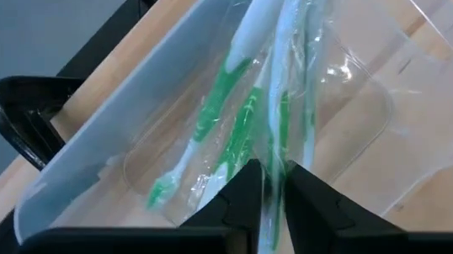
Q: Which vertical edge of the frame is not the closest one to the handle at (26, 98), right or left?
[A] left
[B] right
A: B
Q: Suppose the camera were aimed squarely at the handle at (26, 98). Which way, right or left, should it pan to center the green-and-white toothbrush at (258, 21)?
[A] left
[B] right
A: B
